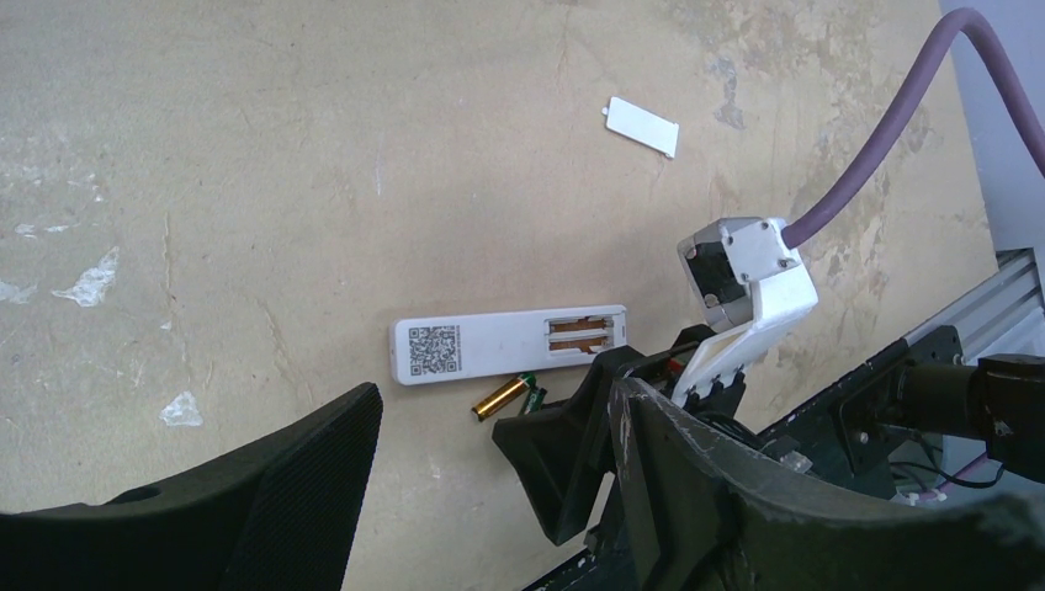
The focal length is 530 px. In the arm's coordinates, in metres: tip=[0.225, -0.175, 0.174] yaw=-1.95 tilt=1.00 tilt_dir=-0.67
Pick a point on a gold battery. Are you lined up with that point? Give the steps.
Gold battery: pixel (516, 387)
Where the gripper would land, going straight down: (400, 369)
Offset right in the picture ≈ 0.074 m
Offset up in the picture ≈ -0.012 m
Picture right, in the arm's axes = (cos(yaw), sin(yaw)) = (cos(-1.95), sin(-1.95)) = (-0.370, -0.929)
Picture up, in the arm's axes = (-sin(yaw), cos(yaw)) = (0.929, -0.370)
Move = offset right × picture right + offset up × picture up = 0.074 × (-0.370, -0.929) + (-0.012) × (0.929, -0.370) = (-0.039, -0.064) m
Goal = tip + move = (0.225, -0.175) + (-0.039, -0.064) = (0.186, -0.239) m
Length of the move = √((-0.039)² + (-0.064)²) = 0.075 m
Lined up (within 0.02 m)? 0.075 ≥ 0.02, so no
